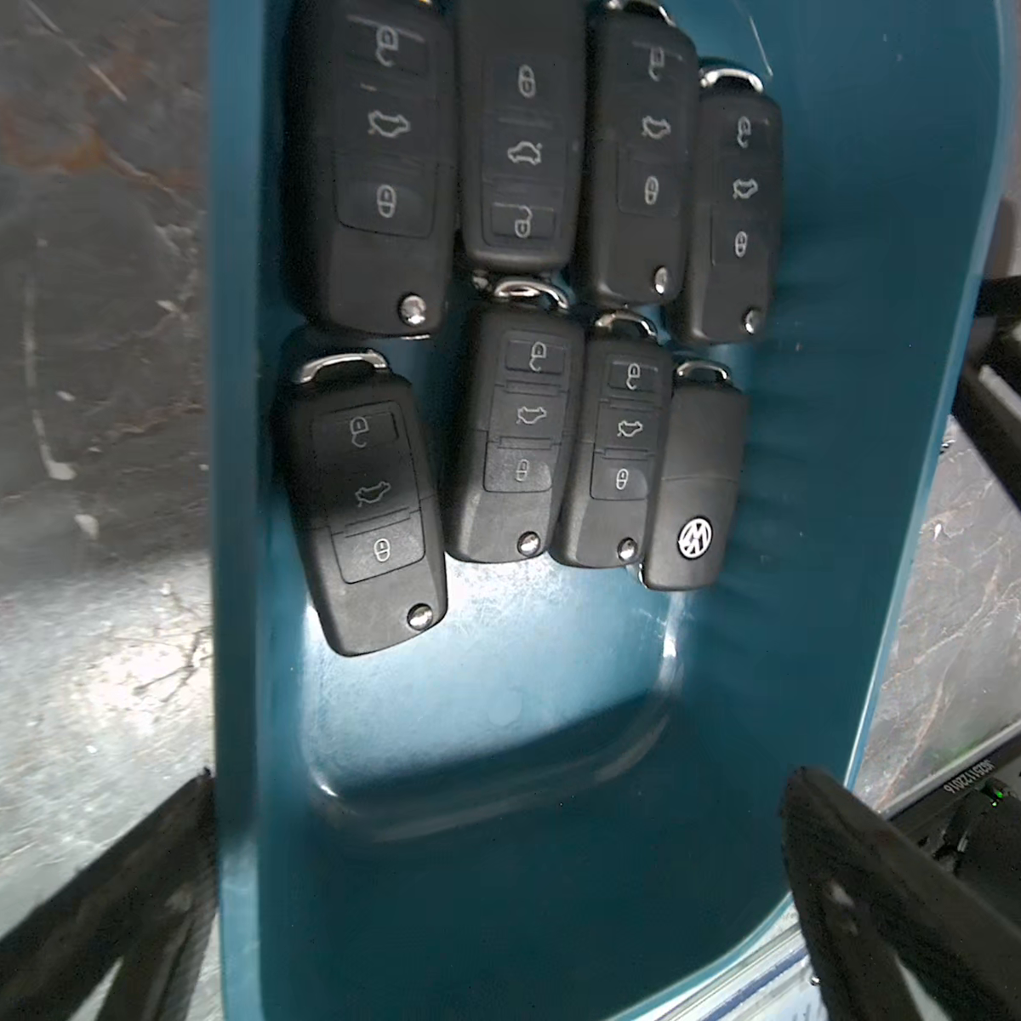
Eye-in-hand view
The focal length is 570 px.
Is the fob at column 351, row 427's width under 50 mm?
Yes.
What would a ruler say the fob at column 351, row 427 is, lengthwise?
Maybe 67 mm.
